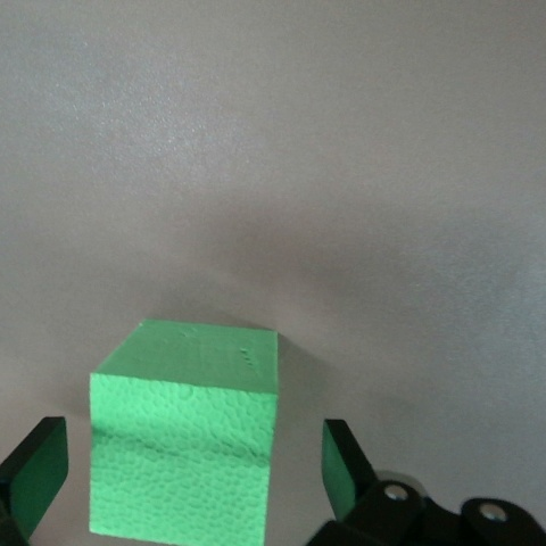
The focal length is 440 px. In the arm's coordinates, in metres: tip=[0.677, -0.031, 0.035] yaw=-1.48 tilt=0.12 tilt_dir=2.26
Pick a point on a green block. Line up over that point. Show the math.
Green block: pixel (184, 395)
Spot straight below the gripper: (194, 444)
Error right in the picture ≈ 0.001 m
Error up in the picture ≈ 0.029 m
Picture right, in the arm's axes = (cos(yaw), sin(yaw)) = (cos(-1.48), sin(-1.48)) = (0.091, -0.996)
Picture up, in the arm's axes = (-sin(yaw), cos(yaw)) = (0.996, 0.091)
Move = error right * picture right + error up * picture up = 0.001 * (0.091, -0.996) + 0.029 * (0.996, 0.091) = (0.029, 0.002) m
Goal = tip + move = (0.677, -0.031) + (0.029, 0.002) = (0.706, -0.029) m
Length of the move = sqrt(0.029^2 + 0.002^2) = 0.029 m
Lined up to begin with (within 0.02 m)? 0.029 >= 0.02, so no
